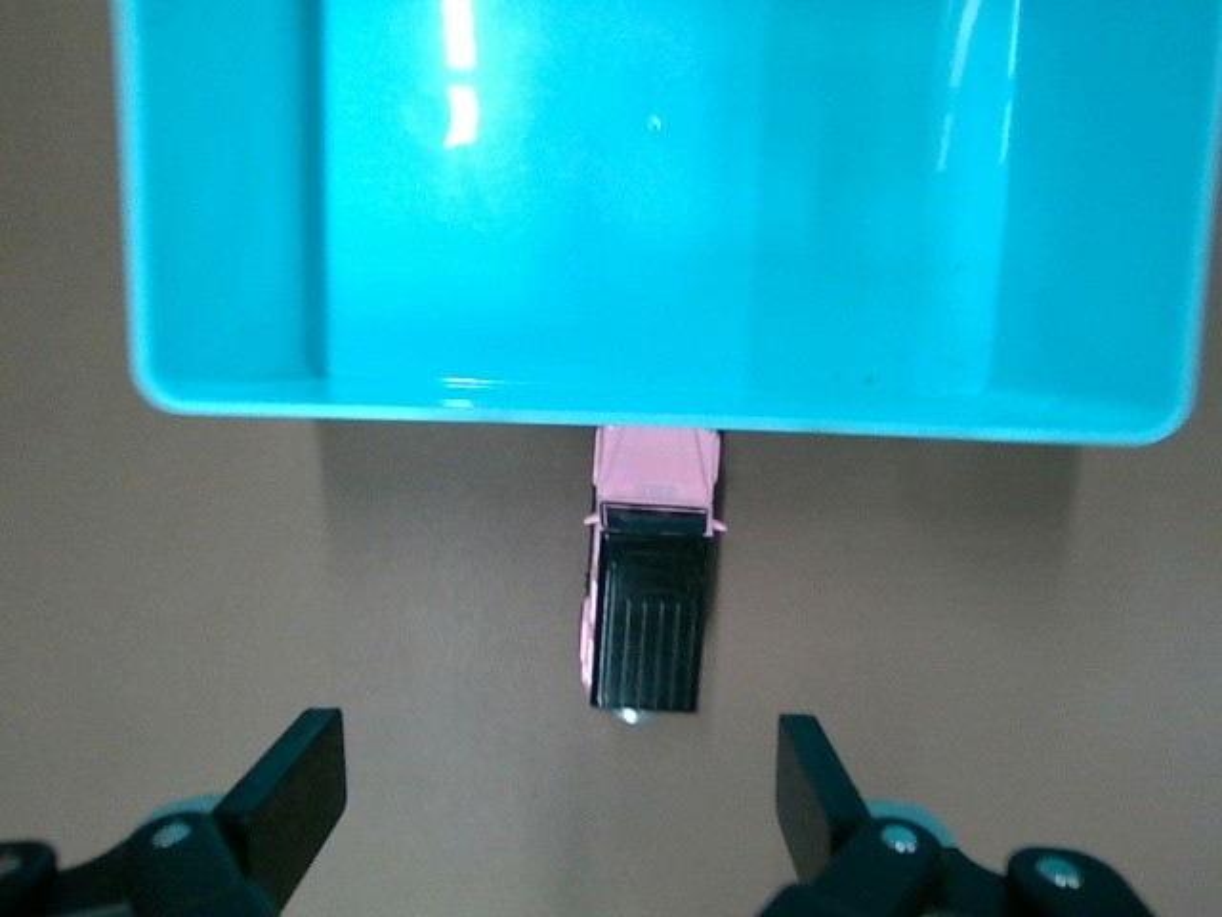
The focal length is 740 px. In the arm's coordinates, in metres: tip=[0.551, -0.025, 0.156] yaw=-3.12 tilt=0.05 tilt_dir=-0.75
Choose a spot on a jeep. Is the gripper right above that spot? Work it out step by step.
Jeep: at (650, 600)
Where the gripper would land: (597, 575)
Error right in the picture ≈ 0.022 m
Error up in the picture ≈ -0.011 m
Picture right, in the arm's axes = (cos(yaw), sin(yaw)) = (cos(-3.12), sin(-3.12)) = (-1.000, -0.022)
Picture up, in the arm's axes = (-sin(yaw), cos(yaw)) = (0.022, -1.000)
Move = error right · picture right + error up · picture up = 0.022 · (-1.000, -0.022) + (-0.011) · (0.022, -1.000) = (-0.022, 0.011) m
Goal = tip + move = (0.551, -0.025) + (-0.022, 0.011) = (0.529, -0.014) m
Distance to move = √((-0.022)² + 0.011²) = 0.025 m
Lined up (within 0.02 m)? 0.025 ≥ 0.02, so no
